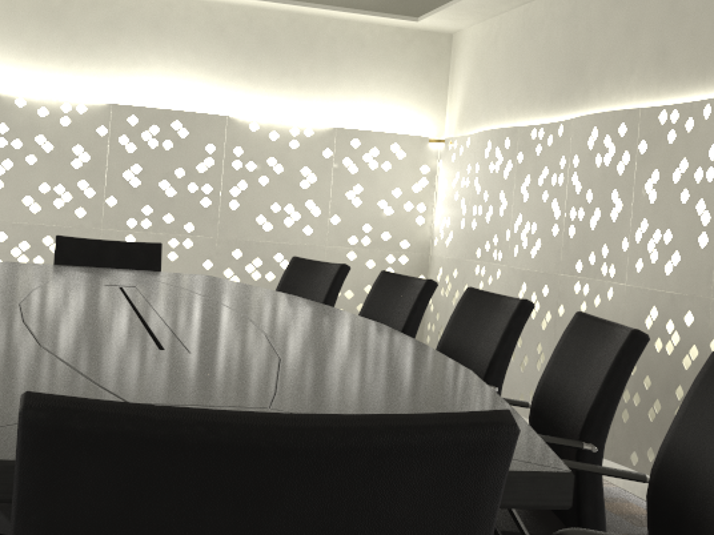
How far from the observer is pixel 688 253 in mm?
3856

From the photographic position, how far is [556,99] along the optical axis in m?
5.20

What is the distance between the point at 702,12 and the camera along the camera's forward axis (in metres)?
4.01

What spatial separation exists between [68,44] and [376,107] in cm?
169

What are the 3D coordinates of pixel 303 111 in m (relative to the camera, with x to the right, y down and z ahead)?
(-0.30, -0.87, 6.53)

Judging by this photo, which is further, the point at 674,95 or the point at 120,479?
the point at 674,95

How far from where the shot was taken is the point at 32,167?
19.9ft

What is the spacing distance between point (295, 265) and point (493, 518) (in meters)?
3.43

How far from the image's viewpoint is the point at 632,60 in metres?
4.51

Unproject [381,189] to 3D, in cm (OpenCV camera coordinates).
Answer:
(14, -43, 651)

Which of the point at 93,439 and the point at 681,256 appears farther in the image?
the point at 681,256

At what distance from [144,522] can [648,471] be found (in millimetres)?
3384

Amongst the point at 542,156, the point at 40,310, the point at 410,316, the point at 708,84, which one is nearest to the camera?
the point at 40,310

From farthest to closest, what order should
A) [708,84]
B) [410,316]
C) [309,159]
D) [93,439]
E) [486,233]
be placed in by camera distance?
[309,159] → [486,233] → [708,84] → [410,316] → [93,439]

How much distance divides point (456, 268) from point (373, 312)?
2.40 m

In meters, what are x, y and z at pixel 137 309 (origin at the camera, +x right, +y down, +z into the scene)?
(-0.52, 0.10, 2.85)

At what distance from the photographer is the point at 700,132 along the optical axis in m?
3.87

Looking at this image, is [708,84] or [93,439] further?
[708,84]

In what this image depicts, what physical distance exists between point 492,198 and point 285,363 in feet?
12.5

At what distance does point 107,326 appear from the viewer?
2.40 metres

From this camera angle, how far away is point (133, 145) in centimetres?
632

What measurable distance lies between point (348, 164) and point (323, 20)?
81cm

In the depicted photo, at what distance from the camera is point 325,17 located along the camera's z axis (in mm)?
6524
